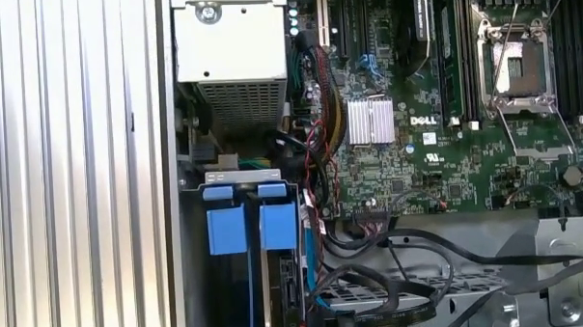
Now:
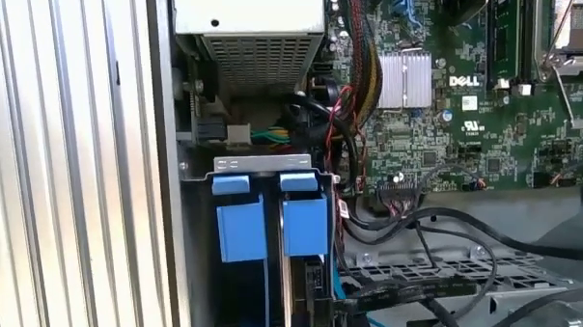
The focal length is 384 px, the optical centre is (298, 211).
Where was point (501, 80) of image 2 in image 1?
[452, 118]
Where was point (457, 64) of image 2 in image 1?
[416, 106]
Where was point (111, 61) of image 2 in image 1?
[128, 113]
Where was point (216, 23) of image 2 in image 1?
[207, 74]
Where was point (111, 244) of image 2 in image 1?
[121, 266]
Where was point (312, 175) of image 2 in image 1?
[282, 185]
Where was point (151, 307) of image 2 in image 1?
[153, 323]
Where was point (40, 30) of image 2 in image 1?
[71, 89]
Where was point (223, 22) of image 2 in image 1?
[212, 73]
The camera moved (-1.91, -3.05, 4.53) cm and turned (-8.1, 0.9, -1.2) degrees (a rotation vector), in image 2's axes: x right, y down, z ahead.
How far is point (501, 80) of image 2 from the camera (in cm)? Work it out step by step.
Same point in image 1: (452, 118)
Lens distortion: small
With the camera's turn undone = (452, 118) rotated by (8.1, -0.9, 1.2) degrees = (454, 62)
Parallax in x = 454 - 501 = -47 px
Pixels from centre = 454 - 298 = 156 px
Depth = (focal length · move right - pixels from centre · move ahead) / parallax = (384 · (-1.91) - 156 · 4.53) / (-47) = (-733.44 - 706.68) / (-47) = -1440.12 / (-47) = 30.6 cm
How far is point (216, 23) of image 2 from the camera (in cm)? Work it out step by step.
Same point in image 1: (207, 74)
Lens distortion: small
With the camera's turn undone = (207, 74) rotated by (8.1, -0.9, 1.2) degrees = (198, 6)
Parallax in x = 198 - 216 = -18 px
Pixels from centre = 198 - 298 = -100 px
Depth = (focal length · move right - pixels from centre · move ahead) / parallax = (384 · (-1.91) - (-100) · 4.53) / (-18) = (-733.44 - (-453)) / (-18) = -280.44 / (-18) = 15.6 cm
